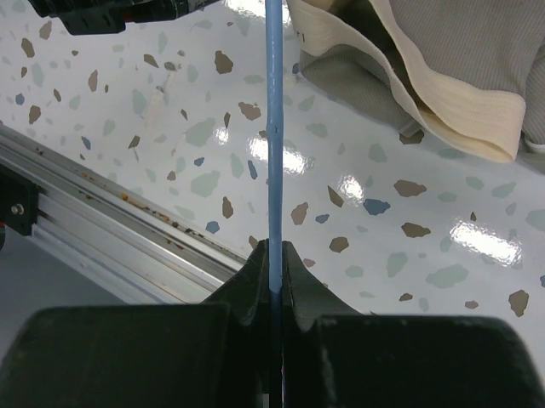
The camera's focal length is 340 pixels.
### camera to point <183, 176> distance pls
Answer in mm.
306 mm.

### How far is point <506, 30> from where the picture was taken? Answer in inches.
6.9 in.

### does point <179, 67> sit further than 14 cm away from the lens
Yes.

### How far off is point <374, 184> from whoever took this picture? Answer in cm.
24.3 cm.

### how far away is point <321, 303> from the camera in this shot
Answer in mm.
80 mm.

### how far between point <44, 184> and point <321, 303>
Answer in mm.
418 mm.

